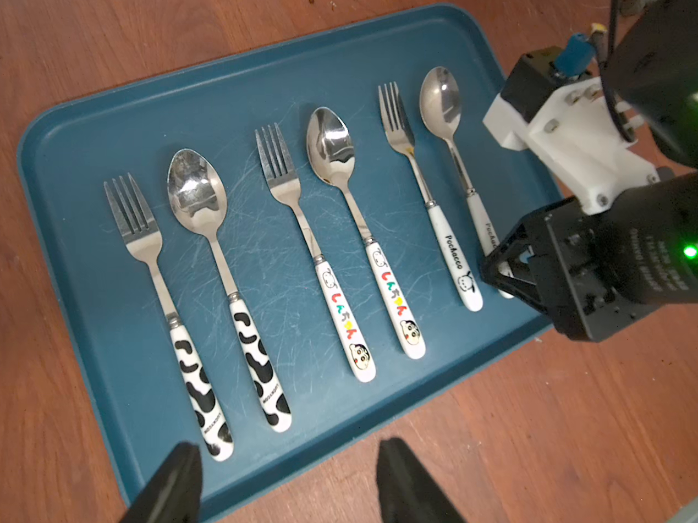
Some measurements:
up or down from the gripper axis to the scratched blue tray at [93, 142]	up
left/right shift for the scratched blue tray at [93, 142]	13.9cm left
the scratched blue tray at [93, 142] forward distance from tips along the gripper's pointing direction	19.3cm
